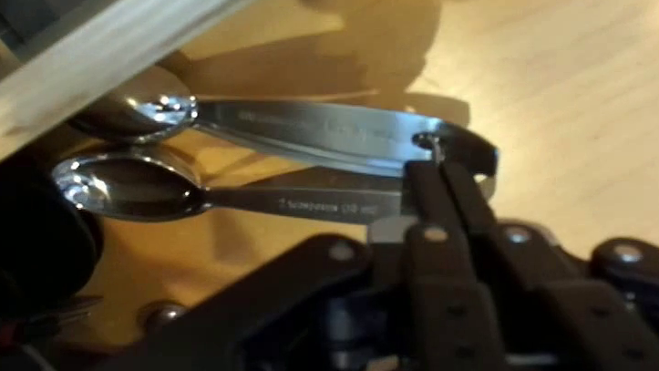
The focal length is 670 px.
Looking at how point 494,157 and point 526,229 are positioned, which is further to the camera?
point 494,157

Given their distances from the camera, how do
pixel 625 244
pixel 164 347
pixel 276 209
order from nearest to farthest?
1. pixel 164 347
2. pixel 625 244
3. pixel 276 209

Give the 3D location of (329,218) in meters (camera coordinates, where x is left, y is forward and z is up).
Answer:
(0.000, 0.212, -0.010)

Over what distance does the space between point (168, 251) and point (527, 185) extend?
130mm

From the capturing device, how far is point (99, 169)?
21.0cm

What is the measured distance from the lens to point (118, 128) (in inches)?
7.86

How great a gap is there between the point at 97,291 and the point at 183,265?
0.035m

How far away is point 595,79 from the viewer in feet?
0.687

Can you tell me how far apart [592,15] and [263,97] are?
0.338 feet

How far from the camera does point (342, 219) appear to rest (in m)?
0.212

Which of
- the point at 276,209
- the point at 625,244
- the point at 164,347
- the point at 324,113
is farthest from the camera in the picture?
the point at 276,209

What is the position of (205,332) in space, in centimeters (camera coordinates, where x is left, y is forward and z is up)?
(1.8, 9.9, -2.1)

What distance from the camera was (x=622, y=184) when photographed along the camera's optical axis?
0.753 ft

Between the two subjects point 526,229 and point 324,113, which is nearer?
point 526,229

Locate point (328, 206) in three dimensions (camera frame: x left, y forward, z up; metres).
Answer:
(0.000, 0.211, -0.006)

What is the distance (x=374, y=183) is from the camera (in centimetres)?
20.7

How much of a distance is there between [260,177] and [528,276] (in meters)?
0.118

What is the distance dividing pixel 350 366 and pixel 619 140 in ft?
0.458

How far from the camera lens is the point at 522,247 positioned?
0.126 metres

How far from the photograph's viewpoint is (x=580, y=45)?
8.02 inches

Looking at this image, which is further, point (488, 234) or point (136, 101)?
point (136, 101)

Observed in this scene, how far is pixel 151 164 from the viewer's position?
0.208 metres

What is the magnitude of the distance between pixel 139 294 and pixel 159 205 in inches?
2.19
